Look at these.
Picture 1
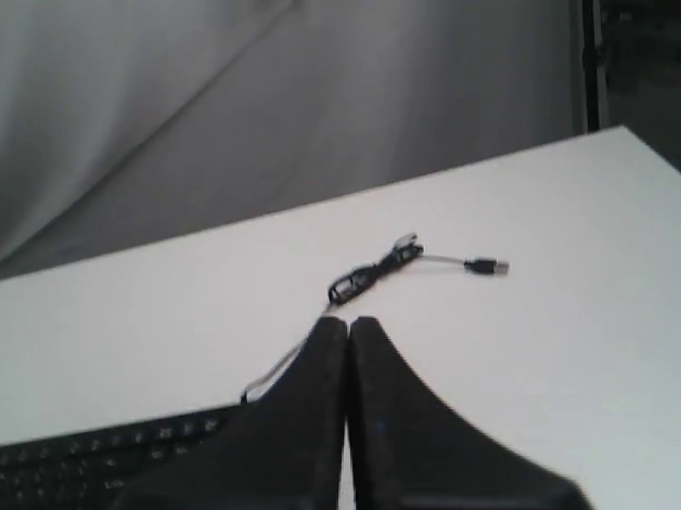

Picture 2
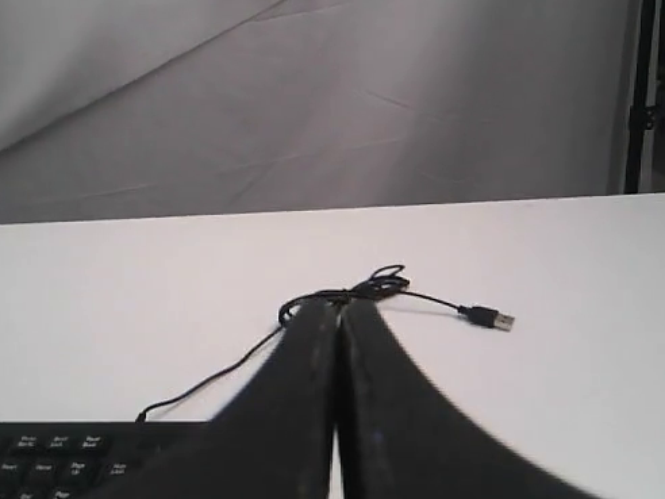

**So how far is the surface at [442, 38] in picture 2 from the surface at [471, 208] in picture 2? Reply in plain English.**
Roughly 51.0 cm in a straight line.

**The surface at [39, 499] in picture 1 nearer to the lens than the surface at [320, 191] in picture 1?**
Yes

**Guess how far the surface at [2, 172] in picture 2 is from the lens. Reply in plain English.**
It's roughly 120.7 cm from the lens.

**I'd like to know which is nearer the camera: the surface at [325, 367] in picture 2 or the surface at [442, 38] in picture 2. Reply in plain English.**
The surface at [325, 367] in picture 2, it seems.

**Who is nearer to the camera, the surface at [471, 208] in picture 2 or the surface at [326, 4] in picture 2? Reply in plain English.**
That would be the surface at [471, 208] in picture 2.

